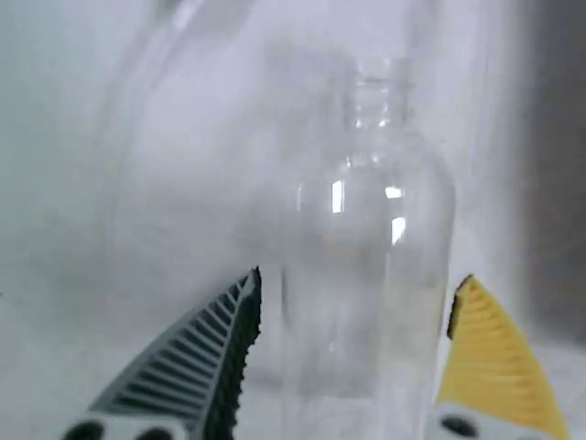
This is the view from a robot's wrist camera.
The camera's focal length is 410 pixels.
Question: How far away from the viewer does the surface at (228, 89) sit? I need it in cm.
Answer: It's about 12.9 centimetres away.

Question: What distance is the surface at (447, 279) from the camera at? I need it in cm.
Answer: 13.3 centimetres from the camera.

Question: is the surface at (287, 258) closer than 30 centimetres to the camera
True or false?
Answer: true

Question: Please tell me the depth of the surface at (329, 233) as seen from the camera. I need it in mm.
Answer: That's 129 millimetres.

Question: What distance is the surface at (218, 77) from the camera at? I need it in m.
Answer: Depth: 0.128 metres.

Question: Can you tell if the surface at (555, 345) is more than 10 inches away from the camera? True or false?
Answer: false

